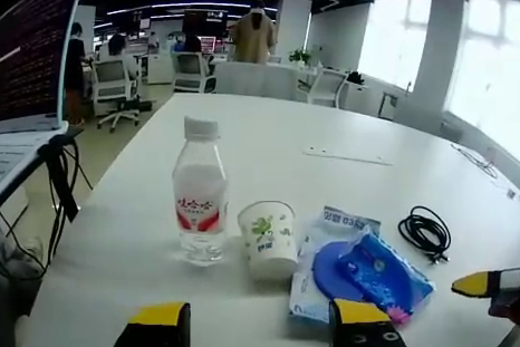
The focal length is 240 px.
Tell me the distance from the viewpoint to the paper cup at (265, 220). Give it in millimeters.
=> It's roughly 265 mm from the lens.
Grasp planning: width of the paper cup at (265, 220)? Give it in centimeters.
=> I'd say 5.4 cm.
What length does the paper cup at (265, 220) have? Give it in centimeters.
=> I make the paper cup at (265, 220) about 9.1 cm.
